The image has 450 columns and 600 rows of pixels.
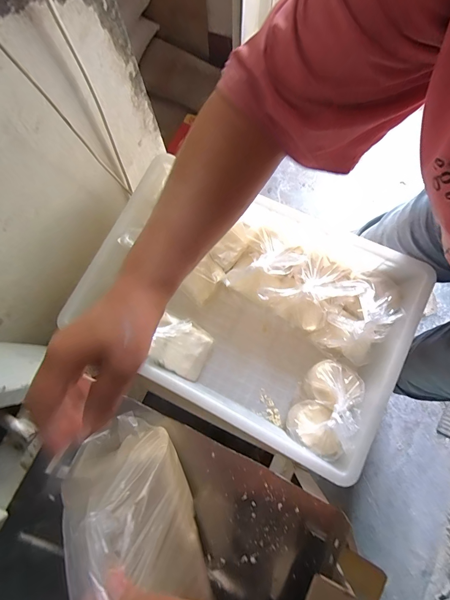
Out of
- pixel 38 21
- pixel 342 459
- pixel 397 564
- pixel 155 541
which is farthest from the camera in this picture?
pixel 397 564

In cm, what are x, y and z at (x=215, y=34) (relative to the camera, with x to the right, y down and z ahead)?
(-3.4, -100.5, 115.7)

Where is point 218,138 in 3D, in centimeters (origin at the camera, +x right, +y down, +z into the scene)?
(-0.5, -13.0, 24.7)

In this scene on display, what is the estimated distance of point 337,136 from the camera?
251mm

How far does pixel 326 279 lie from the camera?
0.593m

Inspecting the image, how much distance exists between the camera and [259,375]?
645 mm

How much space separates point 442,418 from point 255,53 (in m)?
1.186

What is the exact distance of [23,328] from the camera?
0.592 metres

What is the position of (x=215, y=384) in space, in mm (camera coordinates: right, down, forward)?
(-21, 178, 647)

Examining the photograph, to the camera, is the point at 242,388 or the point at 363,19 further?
the point at 242,388

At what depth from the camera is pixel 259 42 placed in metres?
0.224

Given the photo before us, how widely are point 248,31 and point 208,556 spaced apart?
987 millimetres

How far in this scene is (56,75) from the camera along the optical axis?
0.434 m

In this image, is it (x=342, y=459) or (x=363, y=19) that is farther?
(x=342, y=459)

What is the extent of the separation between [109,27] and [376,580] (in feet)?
3.903

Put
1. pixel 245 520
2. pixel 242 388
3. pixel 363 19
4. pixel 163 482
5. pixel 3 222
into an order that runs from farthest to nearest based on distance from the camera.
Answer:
1. pixel 242 388
2. pixel 3 222
3. pixel 245 520
4. pixel 163 482
5. pixel 363 19

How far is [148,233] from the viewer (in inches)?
9.70

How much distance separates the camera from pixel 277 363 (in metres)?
0.644

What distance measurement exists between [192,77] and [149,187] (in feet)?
2.957

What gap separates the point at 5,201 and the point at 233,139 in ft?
1.282

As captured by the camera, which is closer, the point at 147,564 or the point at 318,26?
the point at 318,26

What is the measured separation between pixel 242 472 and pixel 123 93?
0.648 meters

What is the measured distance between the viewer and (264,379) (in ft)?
2.106
